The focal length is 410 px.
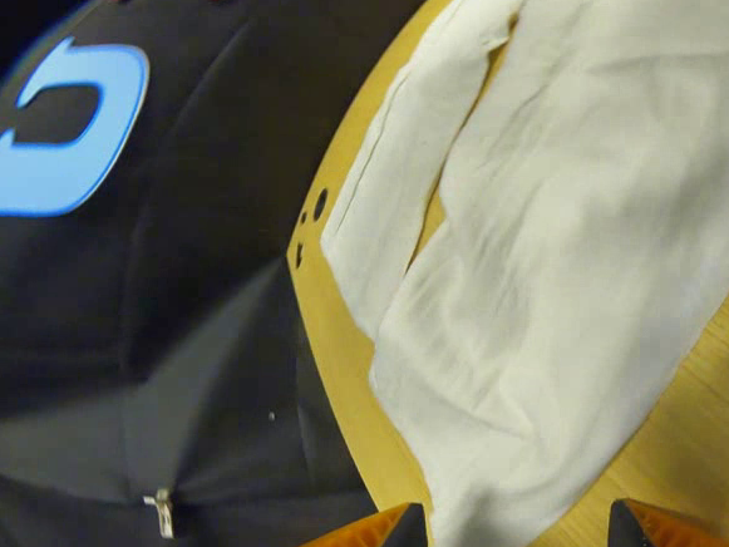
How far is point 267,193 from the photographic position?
0.697 metres

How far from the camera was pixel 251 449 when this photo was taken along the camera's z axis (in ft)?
2.113

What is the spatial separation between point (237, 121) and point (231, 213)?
178 mm

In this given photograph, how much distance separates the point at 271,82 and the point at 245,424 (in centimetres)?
63.9

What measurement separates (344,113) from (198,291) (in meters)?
0.428

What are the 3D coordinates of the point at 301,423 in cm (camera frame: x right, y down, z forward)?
(-13.3, 29.9, 69.4)

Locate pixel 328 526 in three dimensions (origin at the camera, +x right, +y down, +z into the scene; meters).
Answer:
(-0.107, 0.477, 0.575)

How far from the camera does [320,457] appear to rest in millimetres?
660

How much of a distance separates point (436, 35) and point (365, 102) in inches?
9.30

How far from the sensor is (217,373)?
0.687 meters

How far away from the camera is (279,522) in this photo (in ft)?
1.865

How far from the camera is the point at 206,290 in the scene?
705 millimetres

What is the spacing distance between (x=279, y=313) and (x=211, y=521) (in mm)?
449

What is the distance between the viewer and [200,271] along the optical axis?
0.682 m

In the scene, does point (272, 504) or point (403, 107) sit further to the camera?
point (272, 504)

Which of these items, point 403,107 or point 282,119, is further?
point 282,119

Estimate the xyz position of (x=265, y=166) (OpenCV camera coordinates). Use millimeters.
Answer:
(-182, -207, 661)

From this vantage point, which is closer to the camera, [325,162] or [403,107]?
[403,107]

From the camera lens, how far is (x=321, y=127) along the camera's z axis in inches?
26.53

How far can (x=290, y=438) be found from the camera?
67.5cm

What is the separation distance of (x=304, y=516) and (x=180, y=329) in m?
0.427
